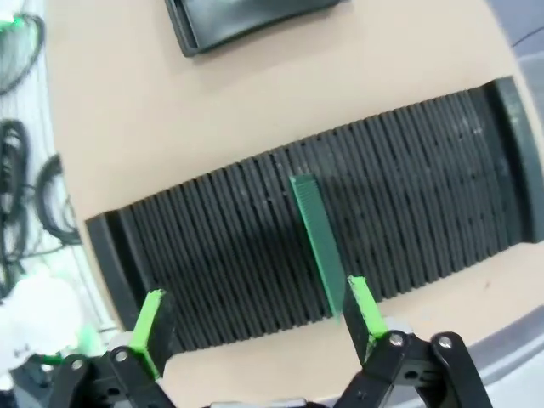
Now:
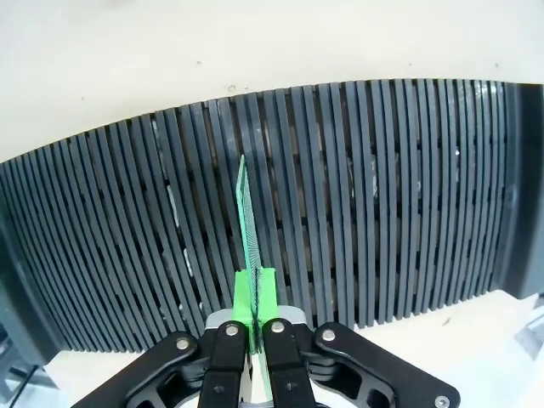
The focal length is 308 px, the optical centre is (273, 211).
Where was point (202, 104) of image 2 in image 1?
[283, 147]
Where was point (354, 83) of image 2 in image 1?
[372, 118]
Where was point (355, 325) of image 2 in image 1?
[412, 288]
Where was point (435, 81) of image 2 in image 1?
[421, 104]
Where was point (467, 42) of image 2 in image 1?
[439, 71]
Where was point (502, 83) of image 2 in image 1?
[469, 91]
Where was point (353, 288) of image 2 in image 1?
[404, 256]
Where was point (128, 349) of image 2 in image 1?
[242, 344]
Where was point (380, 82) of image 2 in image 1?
[387, 114]
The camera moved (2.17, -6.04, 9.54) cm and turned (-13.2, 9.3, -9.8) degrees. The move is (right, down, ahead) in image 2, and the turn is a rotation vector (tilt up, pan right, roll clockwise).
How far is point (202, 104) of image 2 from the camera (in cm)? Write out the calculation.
Same point in image 1: (283, 147)
Lens distortion: too large to triangulate
Estimated depth ≈ 16.7 cm
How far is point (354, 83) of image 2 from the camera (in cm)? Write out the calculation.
Same point in image 1: (372, 118)
Lens distortion: too large to triangulate
Estimated depth ≈ 16.8 cm
